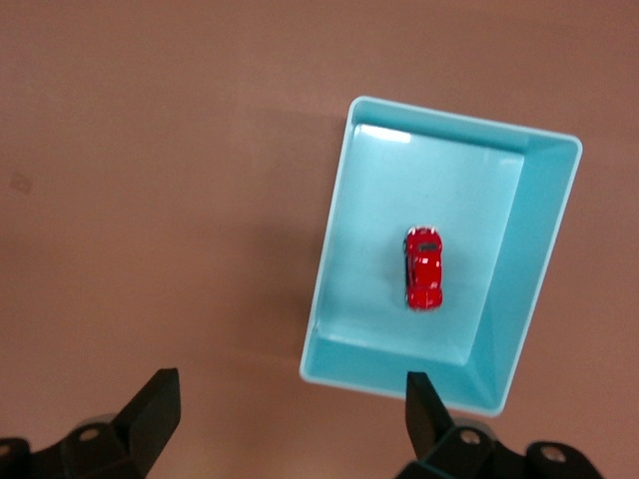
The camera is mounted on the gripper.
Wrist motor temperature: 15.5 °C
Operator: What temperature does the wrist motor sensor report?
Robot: 15.5 °C
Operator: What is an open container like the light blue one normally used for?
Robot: Holding or storing items
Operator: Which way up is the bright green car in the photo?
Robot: The car is red, not green, and it is upright with its roof facing the camera.
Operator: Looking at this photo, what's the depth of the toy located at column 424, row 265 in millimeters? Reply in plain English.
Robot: Looking through the camera, the toy located at column 424, row 265 is about 463 mm away.
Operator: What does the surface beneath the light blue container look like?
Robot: It is a plain, smooth-looking, reddish-brown surface.
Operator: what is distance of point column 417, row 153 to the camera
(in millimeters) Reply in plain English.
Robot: The camera sees point column 417, row 153 at a depth of 490 mm.
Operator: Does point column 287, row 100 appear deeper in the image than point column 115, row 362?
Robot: no
